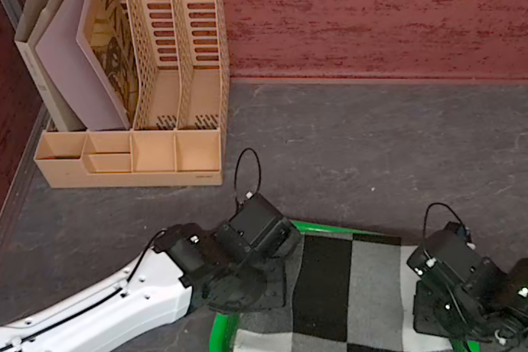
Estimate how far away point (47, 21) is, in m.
0.902
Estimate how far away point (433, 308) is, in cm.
70.5
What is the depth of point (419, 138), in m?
1.138
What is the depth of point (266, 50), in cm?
120.6
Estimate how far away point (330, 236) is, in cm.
87.0
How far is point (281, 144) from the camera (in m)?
1.130
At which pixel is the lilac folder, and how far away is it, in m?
(84, 95), 1.043 m
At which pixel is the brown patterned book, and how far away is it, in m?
(109, 29), 1.026 m
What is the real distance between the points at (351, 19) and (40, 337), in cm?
86.7
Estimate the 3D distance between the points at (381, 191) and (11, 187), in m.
0.733
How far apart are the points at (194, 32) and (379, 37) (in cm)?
39.2
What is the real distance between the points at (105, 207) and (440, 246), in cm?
66.0
